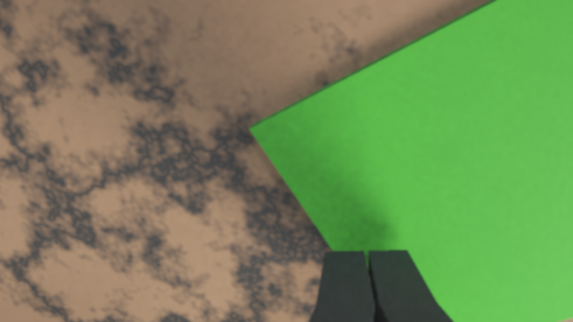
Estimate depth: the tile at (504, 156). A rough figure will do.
around 13 centimetres
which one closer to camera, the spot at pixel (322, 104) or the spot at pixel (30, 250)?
the spot at pixel (322, 104)
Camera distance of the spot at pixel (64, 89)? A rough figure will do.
around 15 centimetres
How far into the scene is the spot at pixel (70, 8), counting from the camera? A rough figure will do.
around 14 centimetres
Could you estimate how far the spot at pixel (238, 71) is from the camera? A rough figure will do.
around 14 centimetres
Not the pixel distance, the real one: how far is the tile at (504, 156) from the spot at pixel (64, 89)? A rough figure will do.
around 11 centimetres
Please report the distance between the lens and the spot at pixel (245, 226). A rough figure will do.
around 16 centimetres
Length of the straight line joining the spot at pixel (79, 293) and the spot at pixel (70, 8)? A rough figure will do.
around 9 centimetres
